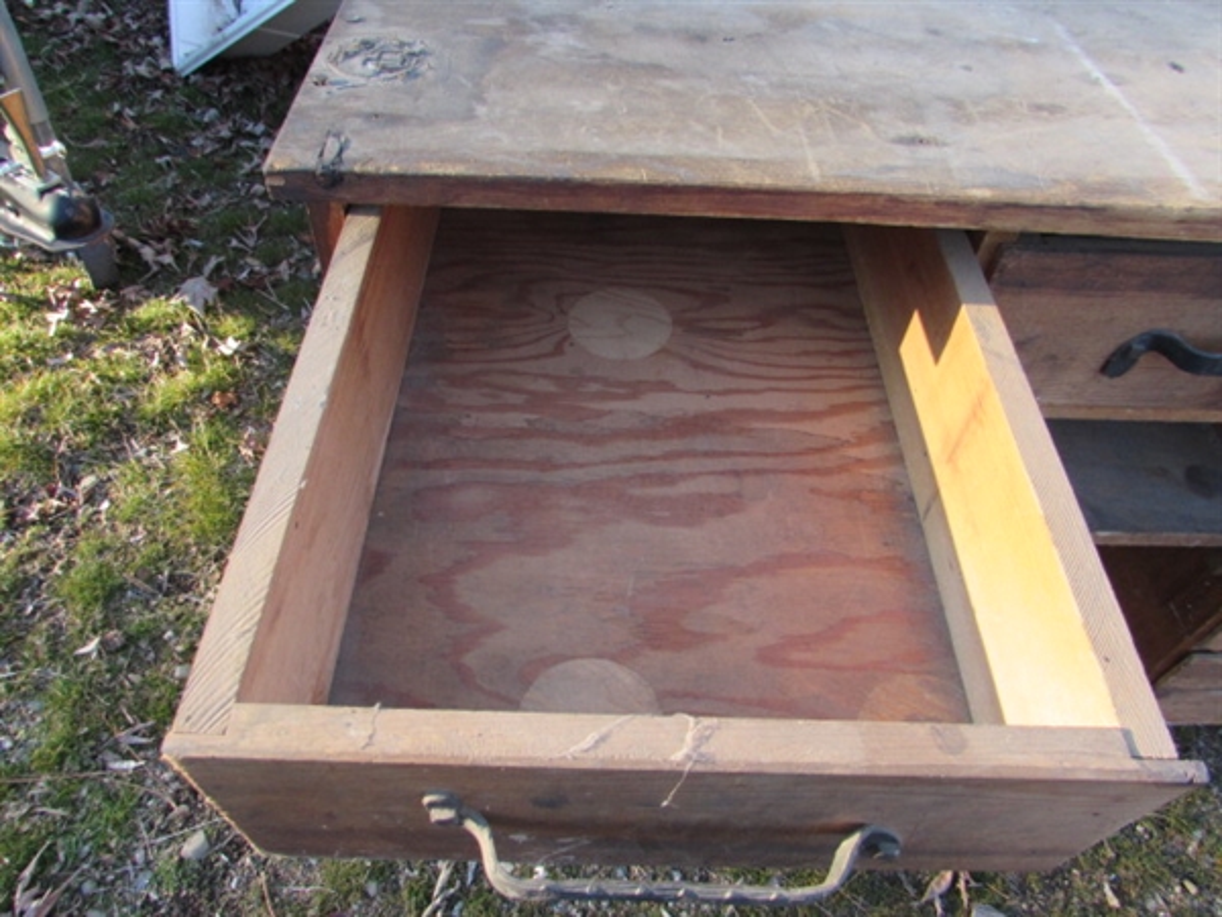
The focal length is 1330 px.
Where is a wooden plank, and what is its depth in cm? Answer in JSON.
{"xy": [673, 787], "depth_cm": 50.8}
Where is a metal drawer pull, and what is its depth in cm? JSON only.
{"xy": [656, 891], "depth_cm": 50.7}
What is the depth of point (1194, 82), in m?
0.759
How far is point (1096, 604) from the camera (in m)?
0.553
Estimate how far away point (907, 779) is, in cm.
50.4
